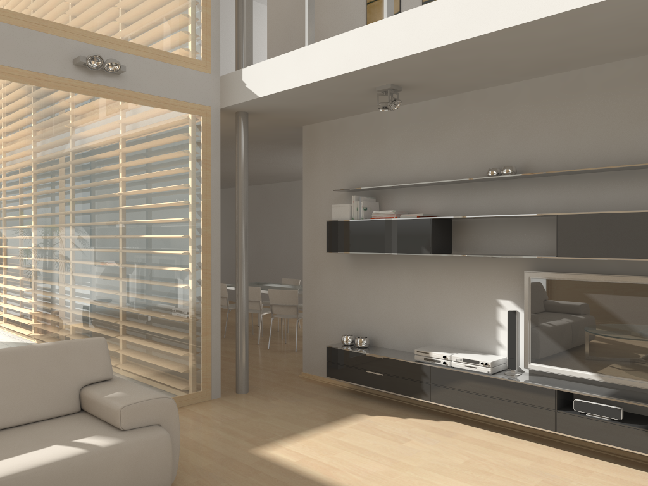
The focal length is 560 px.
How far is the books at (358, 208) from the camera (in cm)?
528.3
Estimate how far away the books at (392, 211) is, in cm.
501.6
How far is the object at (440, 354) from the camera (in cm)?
467.6
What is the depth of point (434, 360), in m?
4.652
